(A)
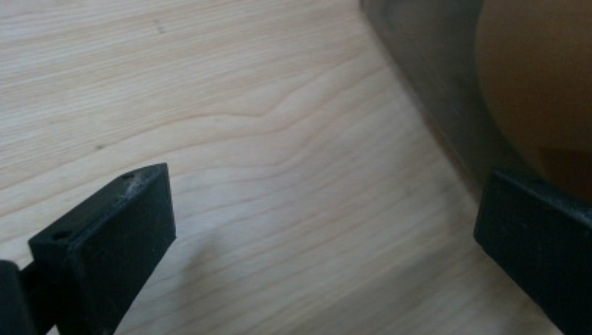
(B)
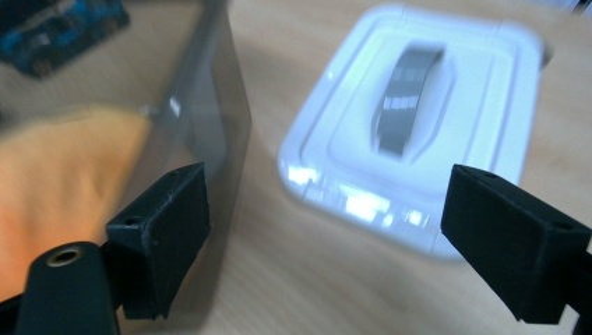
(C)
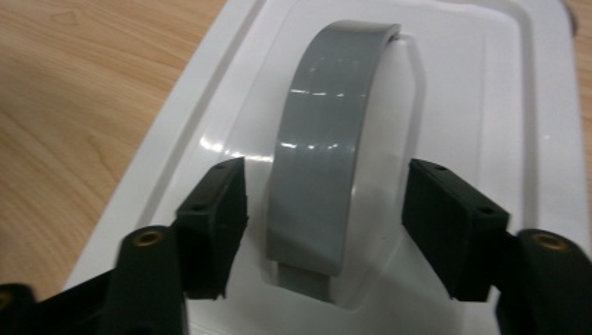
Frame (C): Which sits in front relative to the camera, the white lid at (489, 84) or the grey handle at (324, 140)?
Should be the grey handle.
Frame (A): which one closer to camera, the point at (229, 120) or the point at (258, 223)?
The point at (258, 223) is the nearer one.
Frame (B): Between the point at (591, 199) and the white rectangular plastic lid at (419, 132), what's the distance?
It comes to 120 mm.
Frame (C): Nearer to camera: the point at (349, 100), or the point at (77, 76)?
That's the point at (349, 100).
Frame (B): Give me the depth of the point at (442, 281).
It's 191 mm away.
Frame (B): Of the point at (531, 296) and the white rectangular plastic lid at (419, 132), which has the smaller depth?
That's the point at (531, 296).
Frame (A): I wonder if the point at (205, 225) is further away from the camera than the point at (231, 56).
nope
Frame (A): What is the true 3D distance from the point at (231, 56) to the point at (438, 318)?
Somewhere around 137 mm.
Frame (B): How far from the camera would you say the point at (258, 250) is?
Around 216 mm.
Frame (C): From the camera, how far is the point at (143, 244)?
I'd say 63 mm.
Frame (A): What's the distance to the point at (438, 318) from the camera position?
Maybe 99 mm.
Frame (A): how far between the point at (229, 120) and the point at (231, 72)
Roughly 27 mm.
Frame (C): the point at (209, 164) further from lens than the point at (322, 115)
yep
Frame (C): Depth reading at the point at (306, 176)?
Estimated at 87 mm.
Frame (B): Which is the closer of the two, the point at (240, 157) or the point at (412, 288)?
That would be the point at (412, 288).
